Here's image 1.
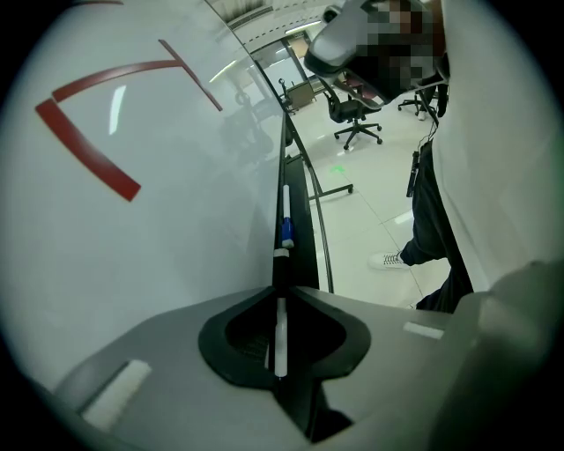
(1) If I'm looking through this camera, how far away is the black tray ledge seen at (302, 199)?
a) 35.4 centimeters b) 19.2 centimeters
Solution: b) 19.2 centimeters
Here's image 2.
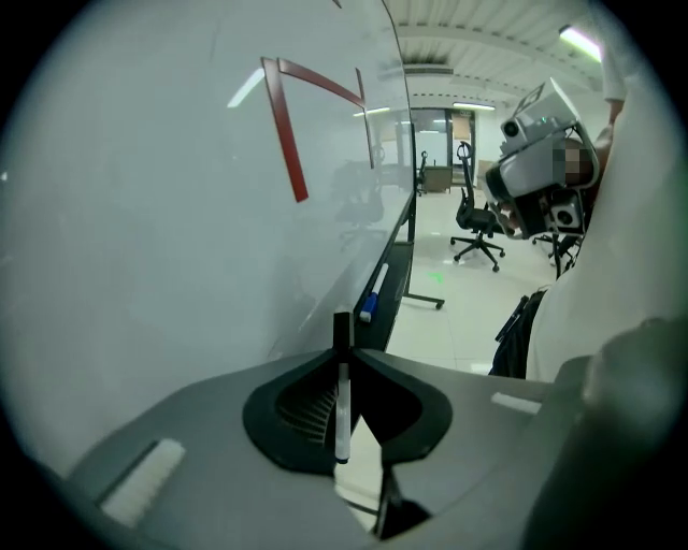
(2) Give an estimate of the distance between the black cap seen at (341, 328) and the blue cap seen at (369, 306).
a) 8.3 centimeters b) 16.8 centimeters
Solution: a) 8.3 centimeters
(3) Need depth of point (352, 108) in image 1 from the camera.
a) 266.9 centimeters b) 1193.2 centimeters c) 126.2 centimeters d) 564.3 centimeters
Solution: c) 126.2 centimeters
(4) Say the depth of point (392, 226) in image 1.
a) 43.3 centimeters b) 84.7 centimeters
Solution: b) 84.7 centimeters
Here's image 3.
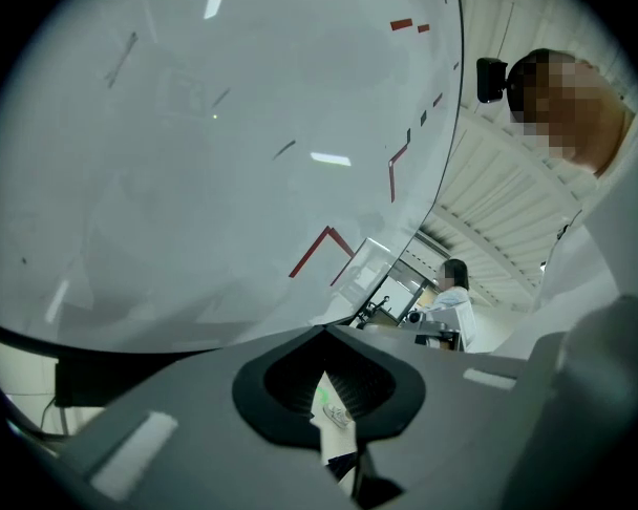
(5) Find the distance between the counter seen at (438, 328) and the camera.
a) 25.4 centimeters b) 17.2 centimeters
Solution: b) 17.2 centimeters
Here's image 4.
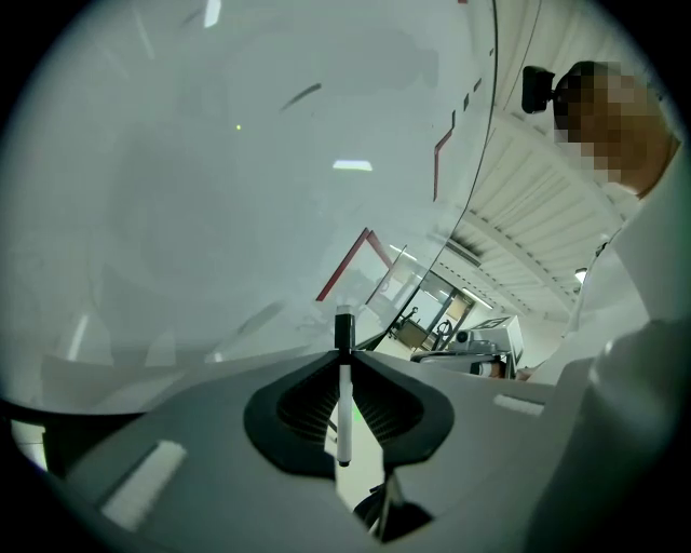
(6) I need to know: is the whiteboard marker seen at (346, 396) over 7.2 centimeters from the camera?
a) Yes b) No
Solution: a) Yes
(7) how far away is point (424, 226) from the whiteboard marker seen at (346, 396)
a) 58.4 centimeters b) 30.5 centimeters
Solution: b) 30.5 centimeters
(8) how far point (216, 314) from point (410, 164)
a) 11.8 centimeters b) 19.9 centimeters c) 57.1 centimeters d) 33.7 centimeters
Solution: b) 19.9 centimeters
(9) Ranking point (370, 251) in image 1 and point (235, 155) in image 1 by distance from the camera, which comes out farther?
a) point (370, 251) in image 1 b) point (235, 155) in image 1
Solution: a) point (370, 251) in image 1
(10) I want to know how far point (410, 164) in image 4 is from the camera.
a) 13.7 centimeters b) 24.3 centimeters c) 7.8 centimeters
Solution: a) 13.7 centimeters
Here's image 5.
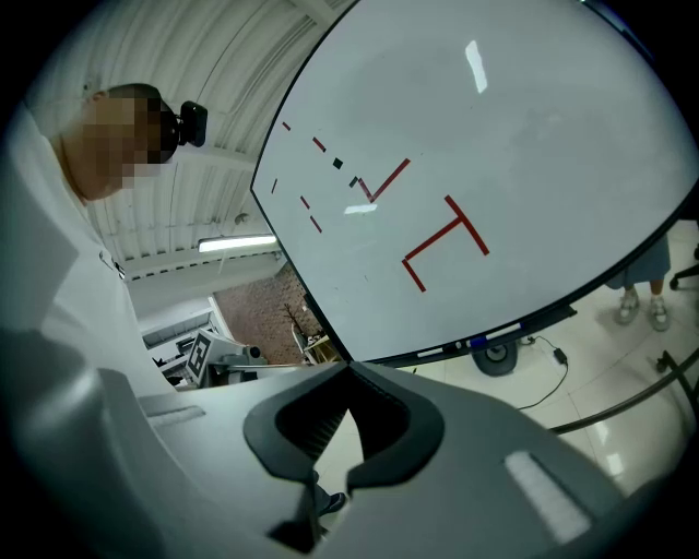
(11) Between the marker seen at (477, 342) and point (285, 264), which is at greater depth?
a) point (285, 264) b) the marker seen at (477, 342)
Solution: a) point (285, 264)
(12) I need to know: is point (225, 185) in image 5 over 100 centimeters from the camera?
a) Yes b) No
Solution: a) Yes
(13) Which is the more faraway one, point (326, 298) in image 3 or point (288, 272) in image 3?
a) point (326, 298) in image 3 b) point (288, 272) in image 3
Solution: a) point (326, 298) in image 3
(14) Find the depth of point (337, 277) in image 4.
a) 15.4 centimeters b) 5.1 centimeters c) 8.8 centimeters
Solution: a) 15.4 centimeters
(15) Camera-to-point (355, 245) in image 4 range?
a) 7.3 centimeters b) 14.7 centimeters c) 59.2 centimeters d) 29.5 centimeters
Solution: b) 14.7 centimeters
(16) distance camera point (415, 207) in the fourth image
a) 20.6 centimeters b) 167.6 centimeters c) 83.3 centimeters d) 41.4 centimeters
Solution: a) 20.6 centimeters
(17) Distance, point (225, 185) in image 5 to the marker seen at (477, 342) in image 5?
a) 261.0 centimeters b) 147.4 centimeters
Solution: a) 261.0 centimeters
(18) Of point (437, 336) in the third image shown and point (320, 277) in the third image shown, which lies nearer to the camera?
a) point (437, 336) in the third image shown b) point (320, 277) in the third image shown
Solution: a) point (437, 336) in the third image shown
